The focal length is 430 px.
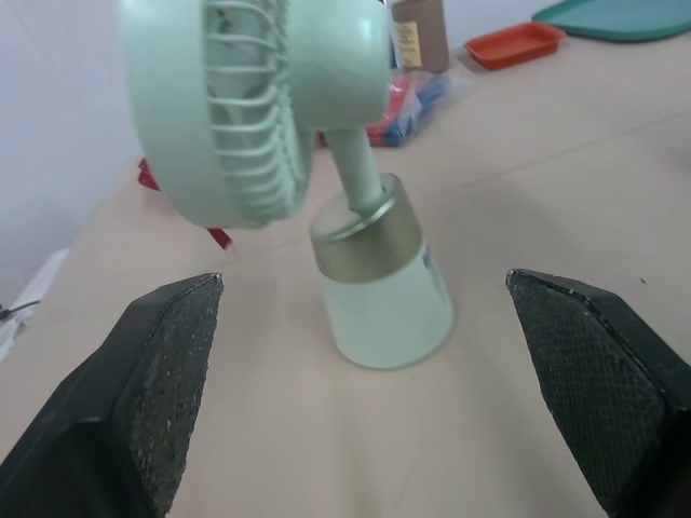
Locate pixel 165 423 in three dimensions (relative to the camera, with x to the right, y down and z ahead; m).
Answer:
(-0.028, 0.026, 0.067)

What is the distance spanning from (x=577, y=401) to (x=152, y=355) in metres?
0.072

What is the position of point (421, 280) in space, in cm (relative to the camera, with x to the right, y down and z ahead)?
(4.3, 1.0, 24.1)

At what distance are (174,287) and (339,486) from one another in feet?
0.545

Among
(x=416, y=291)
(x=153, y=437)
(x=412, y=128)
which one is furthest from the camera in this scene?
(x=412, y=128)

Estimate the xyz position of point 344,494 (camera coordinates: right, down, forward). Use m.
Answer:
(0.000, 0.113, 0.205)

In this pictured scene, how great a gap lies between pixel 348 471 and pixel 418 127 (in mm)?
410

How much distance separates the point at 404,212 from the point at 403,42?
18.62 inches

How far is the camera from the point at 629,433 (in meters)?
0.063

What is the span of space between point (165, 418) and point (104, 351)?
14mm

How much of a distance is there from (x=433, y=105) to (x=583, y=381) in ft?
1.756

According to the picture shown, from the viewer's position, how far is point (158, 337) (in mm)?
67

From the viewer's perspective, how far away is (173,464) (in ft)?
0.226

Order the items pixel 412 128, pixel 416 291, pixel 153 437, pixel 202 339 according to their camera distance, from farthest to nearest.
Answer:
pixel 412 128 > pixel 416 291 > pixel 202 339 > pixel 153 437

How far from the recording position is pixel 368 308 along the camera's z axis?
239 mm

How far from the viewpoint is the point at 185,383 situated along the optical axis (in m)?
0.076

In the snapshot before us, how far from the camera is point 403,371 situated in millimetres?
253

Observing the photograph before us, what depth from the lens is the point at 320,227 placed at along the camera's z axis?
0.235 m

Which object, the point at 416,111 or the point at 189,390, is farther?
the point at 416,111

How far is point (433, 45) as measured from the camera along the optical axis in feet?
1.952

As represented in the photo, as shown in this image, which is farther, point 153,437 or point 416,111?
point 416,111

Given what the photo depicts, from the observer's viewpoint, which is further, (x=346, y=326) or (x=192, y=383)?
(x=346, y=326)

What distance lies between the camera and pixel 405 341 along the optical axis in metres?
0.248
